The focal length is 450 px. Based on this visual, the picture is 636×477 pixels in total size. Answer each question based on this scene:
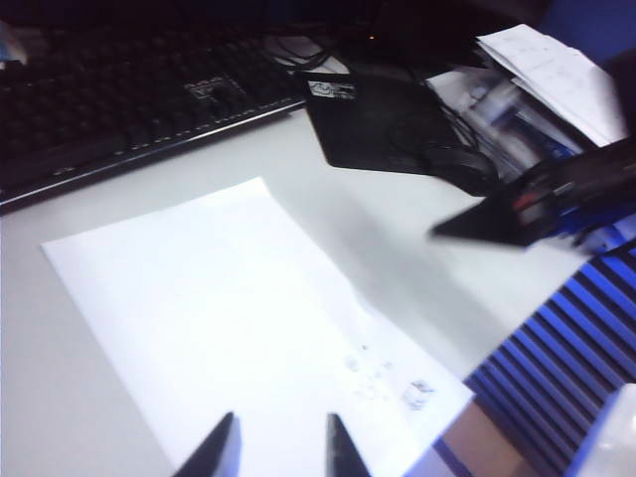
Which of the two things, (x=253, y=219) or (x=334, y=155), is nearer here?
(x=253, y=219)

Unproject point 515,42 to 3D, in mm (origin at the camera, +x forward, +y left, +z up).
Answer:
(690, -287, 300)

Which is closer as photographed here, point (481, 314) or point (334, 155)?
point (481, 314)

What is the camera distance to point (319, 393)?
0.346 meters

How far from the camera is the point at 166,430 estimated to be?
29.3 cm

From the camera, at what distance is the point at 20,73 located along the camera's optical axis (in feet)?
1.296

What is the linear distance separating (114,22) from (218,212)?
266 millimetres

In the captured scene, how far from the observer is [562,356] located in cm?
106.6

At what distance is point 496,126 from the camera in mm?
699

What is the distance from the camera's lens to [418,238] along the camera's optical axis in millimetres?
510

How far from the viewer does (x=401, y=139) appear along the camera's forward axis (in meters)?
0.638

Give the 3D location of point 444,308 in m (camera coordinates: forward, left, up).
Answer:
(0.450, -0.118, -0.069)

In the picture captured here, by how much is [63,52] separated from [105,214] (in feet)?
0.679

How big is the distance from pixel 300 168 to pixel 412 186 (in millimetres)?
152

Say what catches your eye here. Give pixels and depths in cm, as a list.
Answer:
- paper (230, 309): 36.6 cm

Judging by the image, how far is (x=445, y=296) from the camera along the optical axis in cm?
46.1

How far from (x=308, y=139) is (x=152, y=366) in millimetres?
342

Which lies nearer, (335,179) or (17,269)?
(17,269)
